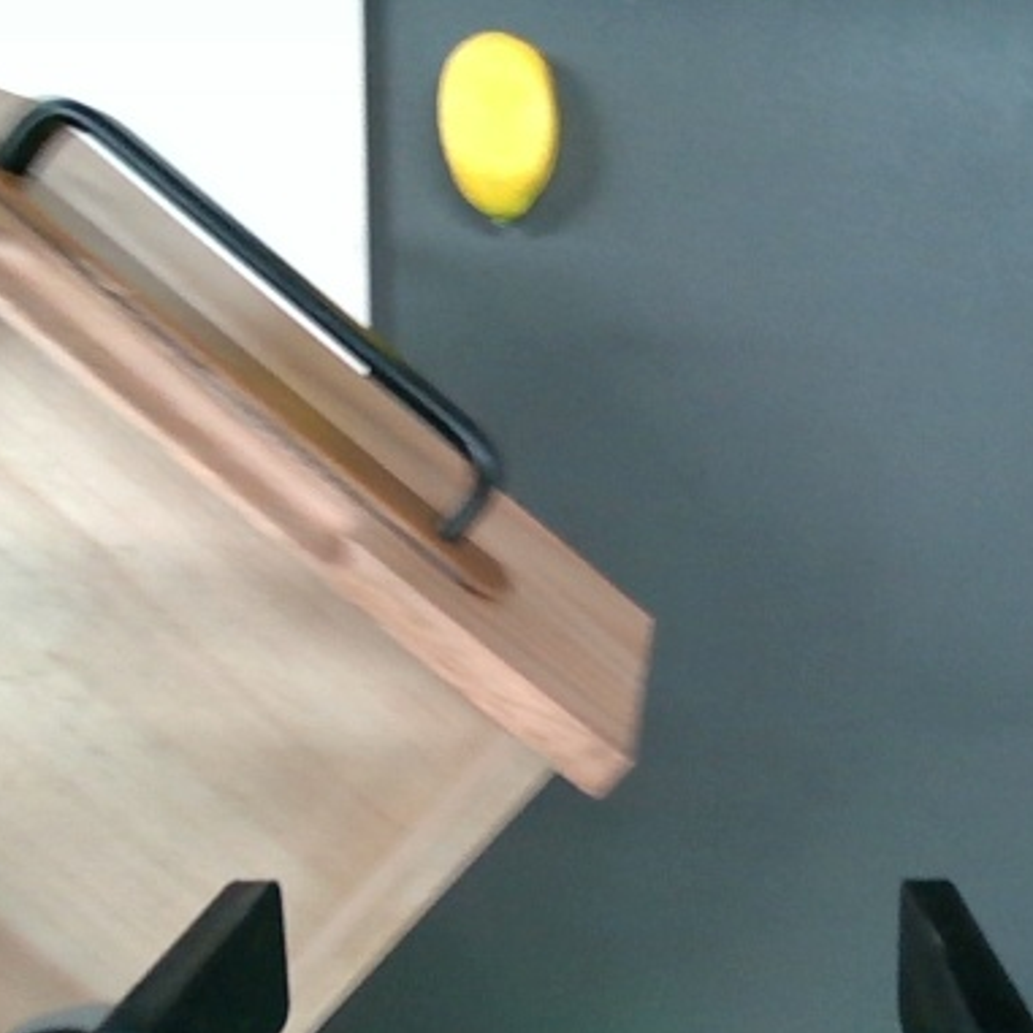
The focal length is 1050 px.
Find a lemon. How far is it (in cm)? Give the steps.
Pixel: (500, 126)
Edge pixels: (497, 31), (497, 220)
Size in pixels = 220 - 31 = 189 px
Real size ≈ 8.6 cm
Depth = focal length * real size / size in pixels = 1050 * 8.6 / 189 = 47.8 cm
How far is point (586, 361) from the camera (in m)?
0.553
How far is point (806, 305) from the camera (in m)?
0.541
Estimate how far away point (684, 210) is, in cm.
53.2
